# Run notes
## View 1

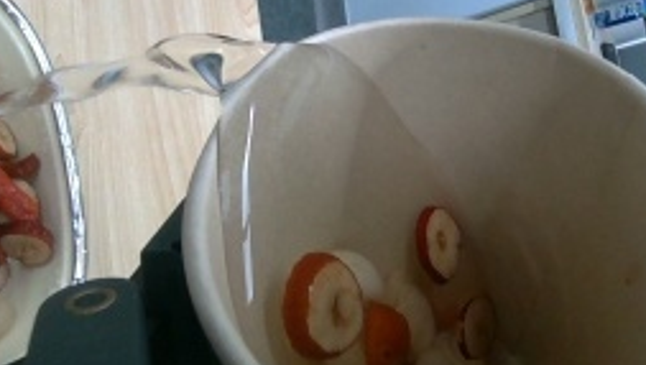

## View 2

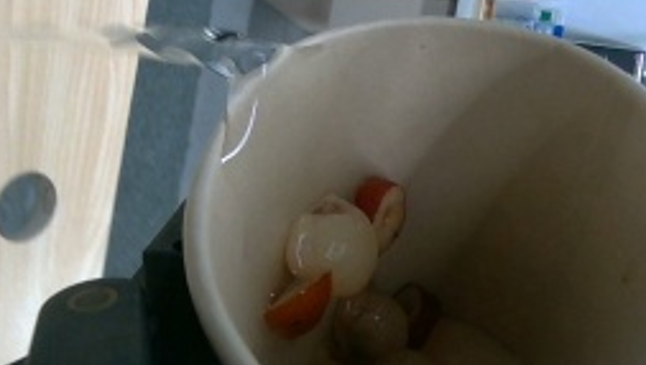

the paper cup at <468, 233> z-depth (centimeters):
13.8
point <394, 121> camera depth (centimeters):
11.8
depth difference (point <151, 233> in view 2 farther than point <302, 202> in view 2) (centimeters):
141.7
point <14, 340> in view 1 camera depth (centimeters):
19.0
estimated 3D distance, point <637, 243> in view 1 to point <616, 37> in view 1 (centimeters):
174.8
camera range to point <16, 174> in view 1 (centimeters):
20.0
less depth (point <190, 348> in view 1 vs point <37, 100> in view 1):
point <190, 348> in view 1
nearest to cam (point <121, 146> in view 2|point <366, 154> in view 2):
point <366, 154> in view 2
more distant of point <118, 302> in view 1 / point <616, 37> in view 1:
point <616, 37> in view 1
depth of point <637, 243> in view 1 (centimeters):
8.5
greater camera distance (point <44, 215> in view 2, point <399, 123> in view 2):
point <44, 215> in view 2
